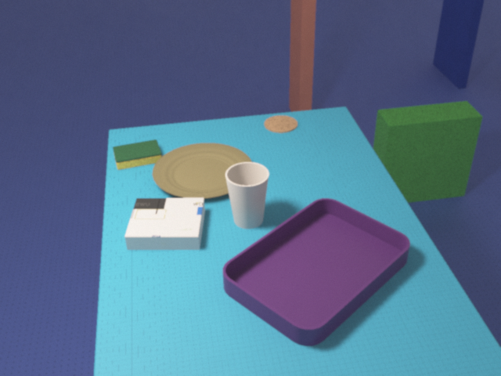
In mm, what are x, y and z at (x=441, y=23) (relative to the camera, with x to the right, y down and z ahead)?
(1155, -998, 3576)

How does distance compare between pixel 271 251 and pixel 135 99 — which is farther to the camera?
pixel 135 99

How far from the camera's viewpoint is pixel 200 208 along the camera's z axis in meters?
1.185

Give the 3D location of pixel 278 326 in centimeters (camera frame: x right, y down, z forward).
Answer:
(4.5, 22.5, 95.9)

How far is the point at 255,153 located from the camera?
4.649 feet

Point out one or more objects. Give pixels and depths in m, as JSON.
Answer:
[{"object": "cup", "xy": [247, 196], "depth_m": 1.124}, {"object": "coaster", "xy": [280, 124], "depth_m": 1.522}]

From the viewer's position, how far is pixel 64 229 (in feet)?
8.100

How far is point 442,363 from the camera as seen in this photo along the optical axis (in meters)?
0.908

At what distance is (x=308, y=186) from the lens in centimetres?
129.8

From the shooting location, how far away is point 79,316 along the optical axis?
2.074 meters

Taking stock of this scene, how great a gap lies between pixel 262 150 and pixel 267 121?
0.137 meters

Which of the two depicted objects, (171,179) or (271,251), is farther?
(171,179)

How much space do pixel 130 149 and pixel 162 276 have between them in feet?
1.394

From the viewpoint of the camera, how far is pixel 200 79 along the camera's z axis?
3.645 m

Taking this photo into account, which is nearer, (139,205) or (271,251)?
(271,251)

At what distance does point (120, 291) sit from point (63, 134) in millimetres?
2259

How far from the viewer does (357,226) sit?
3.850ft

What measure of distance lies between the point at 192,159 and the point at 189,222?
276mm
